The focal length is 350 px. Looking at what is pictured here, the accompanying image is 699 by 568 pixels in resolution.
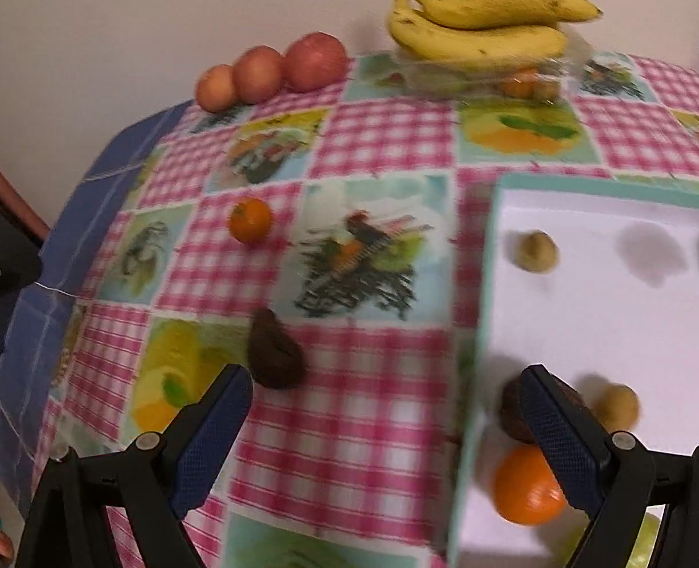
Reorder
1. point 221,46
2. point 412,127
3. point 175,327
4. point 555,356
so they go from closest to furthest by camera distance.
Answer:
point 555,356 < point 175,327 < point 412,127 < point 221,46

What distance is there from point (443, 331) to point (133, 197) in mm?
415

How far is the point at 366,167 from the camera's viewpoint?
0.267m

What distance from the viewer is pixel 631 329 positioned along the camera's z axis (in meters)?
0.149

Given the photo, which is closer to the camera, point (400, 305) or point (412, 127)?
point (400, 305)

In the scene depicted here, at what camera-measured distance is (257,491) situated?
0.175 metres

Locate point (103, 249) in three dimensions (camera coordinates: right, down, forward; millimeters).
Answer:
(-309, -40, 356)

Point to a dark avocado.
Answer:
[274, 350]

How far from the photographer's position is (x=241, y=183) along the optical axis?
12.28 inches

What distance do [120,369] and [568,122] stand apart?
44.4cm

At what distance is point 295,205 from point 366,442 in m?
0.186

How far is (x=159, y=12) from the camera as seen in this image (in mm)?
365

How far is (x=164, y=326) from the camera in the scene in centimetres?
25.9

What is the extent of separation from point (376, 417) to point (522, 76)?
285 millimetres

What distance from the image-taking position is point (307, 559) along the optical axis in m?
0.147

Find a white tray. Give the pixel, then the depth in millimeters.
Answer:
(640,302), 152 millimeters

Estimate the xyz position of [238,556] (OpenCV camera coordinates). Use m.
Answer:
(-0.071, 0.164, 0.155)

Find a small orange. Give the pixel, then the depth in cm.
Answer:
(250,220), 24.9 cm

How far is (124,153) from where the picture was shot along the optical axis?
0.498m

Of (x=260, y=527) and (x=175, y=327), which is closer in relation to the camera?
(x=260, y=527)
